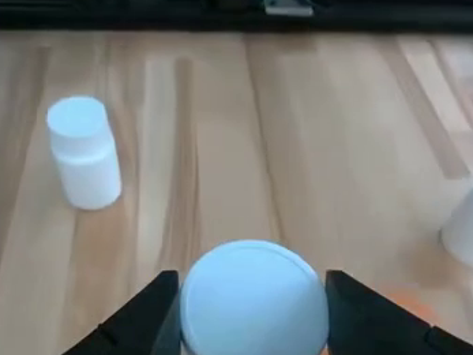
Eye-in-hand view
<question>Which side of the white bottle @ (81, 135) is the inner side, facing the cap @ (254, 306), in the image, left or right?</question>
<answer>right</answer>
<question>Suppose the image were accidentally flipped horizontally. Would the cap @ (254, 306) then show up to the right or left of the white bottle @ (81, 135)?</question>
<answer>left</answer>
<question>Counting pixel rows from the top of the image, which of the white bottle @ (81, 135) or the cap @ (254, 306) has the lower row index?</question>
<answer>the white bottle</answer>
